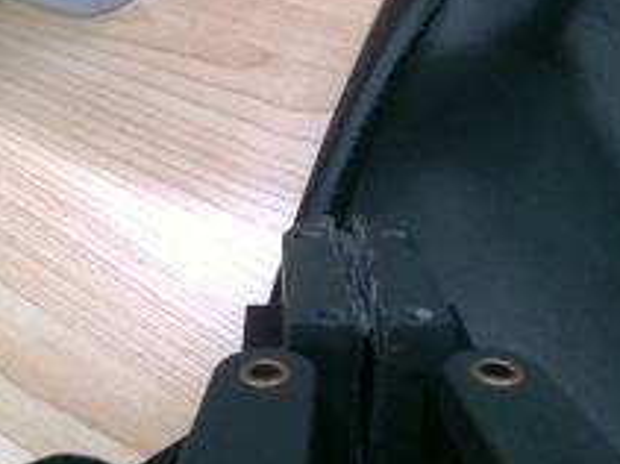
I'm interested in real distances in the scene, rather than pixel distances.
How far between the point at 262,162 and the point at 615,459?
0.425 ft

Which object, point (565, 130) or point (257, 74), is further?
point (257, 74)

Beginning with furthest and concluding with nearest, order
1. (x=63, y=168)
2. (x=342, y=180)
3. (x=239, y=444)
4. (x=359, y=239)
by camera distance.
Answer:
(x=63, y=168) > (x=342, y=180) > (x=359, y=239) > (x=239, y=444)

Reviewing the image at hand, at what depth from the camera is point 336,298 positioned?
0.085m

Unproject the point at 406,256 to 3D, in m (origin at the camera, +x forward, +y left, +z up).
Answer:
(0.098, -0.015, -0.004)

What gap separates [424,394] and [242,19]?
0.149 meters

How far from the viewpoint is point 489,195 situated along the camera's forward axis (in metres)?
0.158

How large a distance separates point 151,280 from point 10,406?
0.048m

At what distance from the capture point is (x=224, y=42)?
0.194 meters

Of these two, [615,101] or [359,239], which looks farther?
[615,101]

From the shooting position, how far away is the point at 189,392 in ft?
0.505

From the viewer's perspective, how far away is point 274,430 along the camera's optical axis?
6.3cm

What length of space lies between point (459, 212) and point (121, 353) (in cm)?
9.2

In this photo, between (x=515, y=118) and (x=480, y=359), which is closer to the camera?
(x=480, y=359)

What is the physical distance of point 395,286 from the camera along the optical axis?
87 millimetres

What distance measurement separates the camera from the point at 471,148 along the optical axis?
0.539 ft

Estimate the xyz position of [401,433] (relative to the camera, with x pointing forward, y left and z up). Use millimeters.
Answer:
(81, -11, -25)

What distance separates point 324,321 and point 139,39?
0.151 m

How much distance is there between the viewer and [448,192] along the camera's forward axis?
0.162 metres

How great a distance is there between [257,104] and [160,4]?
2.13 inches

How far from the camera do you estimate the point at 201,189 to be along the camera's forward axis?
0.576 feet

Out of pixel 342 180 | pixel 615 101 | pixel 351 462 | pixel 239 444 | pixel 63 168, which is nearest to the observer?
pixel 239 444

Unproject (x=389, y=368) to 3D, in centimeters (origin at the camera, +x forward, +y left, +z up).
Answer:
(7.9, -1.0, -1.7)
